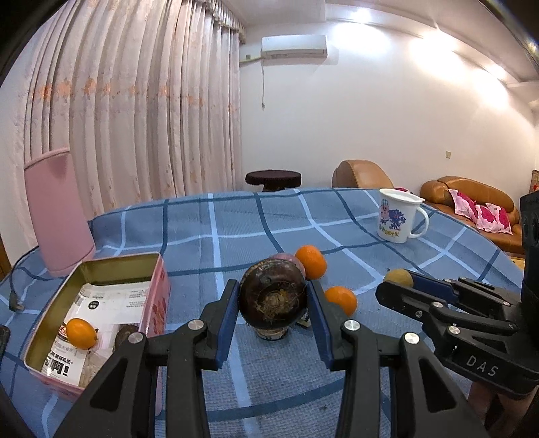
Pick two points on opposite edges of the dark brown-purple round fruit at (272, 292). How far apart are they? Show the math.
Actual size ≈ 3.9 cm
Edge pixels: (272, 259), (272, 329)
Apparent size = 329 - 259 = 70 px
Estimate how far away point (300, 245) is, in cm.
36.3
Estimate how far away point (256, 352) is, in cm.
17.0
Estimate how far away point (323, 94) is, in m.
2.080
